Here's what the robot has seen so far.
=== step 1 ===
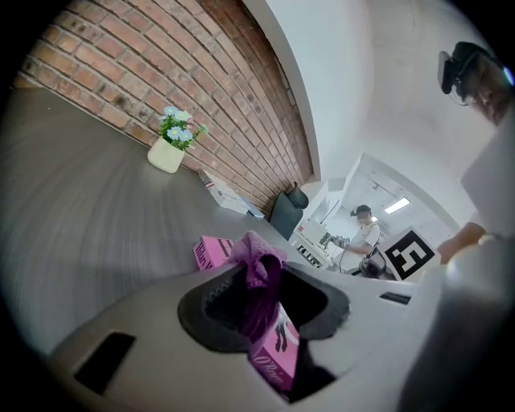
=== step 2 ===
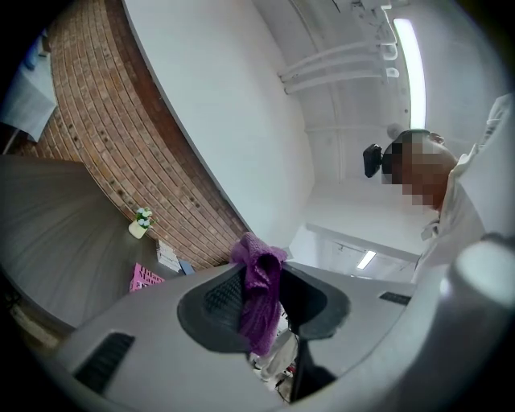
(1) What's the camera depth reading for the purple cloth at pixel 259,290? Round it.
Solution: 9 cm
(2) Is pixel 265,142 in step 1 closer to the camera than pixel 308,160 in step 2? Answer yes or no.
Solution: yes
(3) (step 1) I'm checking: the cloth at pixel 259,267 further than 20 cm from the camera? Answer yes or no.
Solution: no
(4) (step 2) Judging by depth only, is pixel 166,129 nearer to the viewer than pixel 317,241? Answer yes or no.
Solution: yes
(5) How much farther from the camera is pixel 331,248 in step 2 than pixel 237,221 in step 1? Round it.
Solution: 276 cm
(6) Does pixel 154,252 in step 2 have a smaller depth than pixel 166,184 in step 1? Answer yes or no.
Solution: no
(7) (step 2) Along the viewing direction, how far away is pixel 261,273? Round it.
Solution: 9 cm
